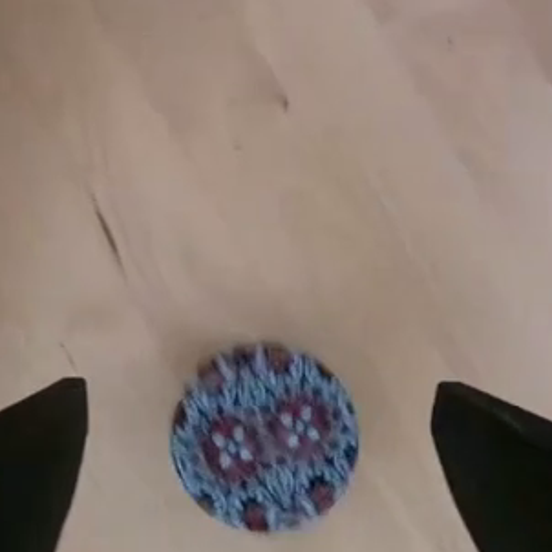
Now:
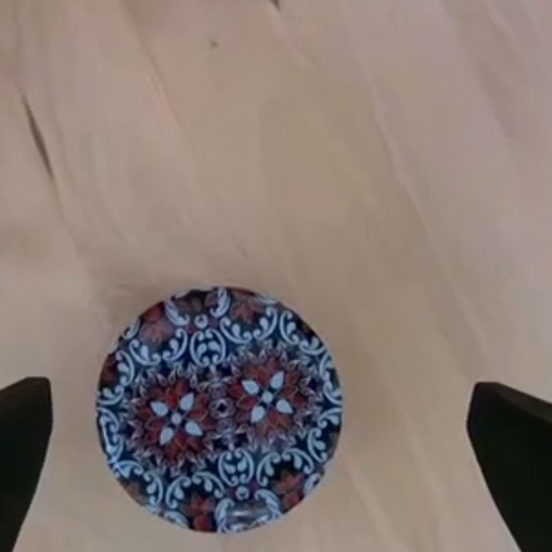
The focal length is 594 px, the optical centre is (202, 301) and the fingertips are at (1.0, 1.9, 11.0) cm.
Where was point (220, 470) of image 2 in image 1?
[268, 485]
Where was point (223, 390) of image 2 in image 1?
[265, 423]
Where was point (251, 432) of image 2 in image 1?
[289, 455]
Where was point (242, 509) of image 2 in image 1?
[287, 514]
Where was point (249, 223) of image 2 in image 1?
[279, 286]
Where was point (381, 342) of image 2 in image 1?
[392, 376]
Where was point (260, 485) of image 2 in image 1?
[299, 495]
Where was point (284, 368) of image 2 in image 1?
[311, 404]
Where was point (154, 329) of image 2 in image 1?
[210, 381]
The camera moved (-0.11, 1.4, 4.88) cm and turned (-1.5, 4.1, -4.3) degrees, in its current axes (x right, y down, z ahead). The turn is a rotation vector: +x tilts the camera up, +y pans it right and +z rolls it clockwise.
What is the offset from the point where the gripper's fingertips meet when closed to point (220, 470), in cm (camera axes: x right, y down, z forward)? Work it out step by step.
In image 1: (268, 485)
Lens distortion: small
With the camera's turn undone = (268, 485) rotated by (1.5, -4.1, 4.3) degrees = (212, 470)
Parallax in x = 212 - 220 = -8 px, too small to triangulate
Depth by eye: about 14.7 cm
Right of the camera = (x - centre x) * depth / focal length = (220 - 202) * 14.7 / 594 = 0.4 cm
Down from the camera = (y - centre y) * depth / focal length = (470 - 301) * 14.7 / 594 = 4.2 cm
Offset = (right, down, depth) - fingertips = (0.4, 4.2, 14.7) - (1.0, 1.9, 11.0) = (-0.6, 2.3, 3.7) cm
Would closing now pinch that exact spot? no
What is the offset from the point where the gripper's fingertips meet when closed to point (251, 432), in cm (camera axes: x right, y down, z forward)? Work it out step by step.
In image 1: (289, 455)
Lens distortion: small
With the camera's turn undone = (289, 455) rotated by (1.5, -4.1, 4.3) degrees = (235, 442)
Parallax in x = 235 - 251 = -16 px
Pixels from centre = 235 - 202 = 33 px
Depth = (focal length * move right - pixels from centre * move ahead) / parallax = (594 * (-0.11) - 33 * 4.88) / (-16) = (-65.34 - 161.04) / (-16) = -226.38 / (-16) = 14.1 cm
Right of the camera = (x - centre x) * depth / focal length = (251 - 202) * 14.1 / 594 = 1.2 cm
Down from the camera = (y - centre y) * depth / focal length = (432 - 301) * 14.1 / 594 = 3.1 cm
Offset = (right, down, depth) - fingertips = (1.2, 3.1, 14.1) - (1.0, 1.9, 11.0) = (0.2, 1.2, 3.1) cm
Would closing now pinch that exact spot? no
